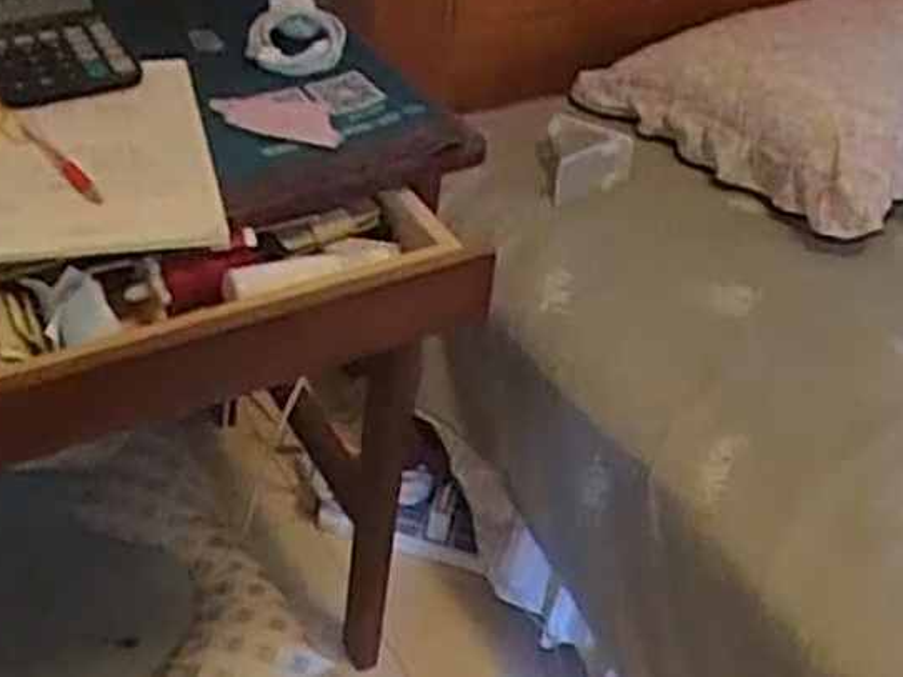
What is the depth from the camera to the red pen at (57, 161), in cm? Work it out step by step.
Opposite edges: (20, 119), (99, 203)
True size across the line of sight ≈ 8.2 cm
Apparent size = √((99 - 20)² + (203 - 119)²) = 115 px
Focal length ≈ 1140 px
Distance from the camera = focal length × true size / apparent size = 1140 × 8.2 / 115 = 81.3 cm
